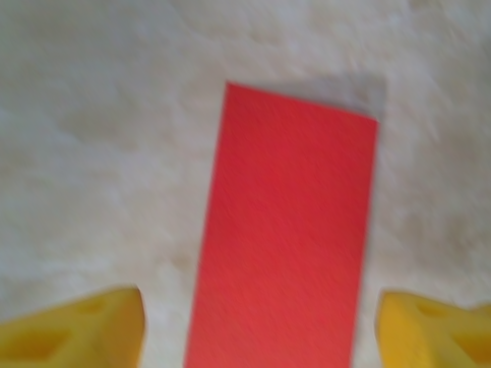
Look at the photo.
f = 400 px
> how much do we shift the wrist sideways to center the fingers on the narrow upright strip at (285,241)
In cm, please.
1.3 to the right
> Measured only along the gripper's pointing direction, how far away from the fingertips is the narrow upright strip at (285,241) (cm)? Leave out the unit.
10.9
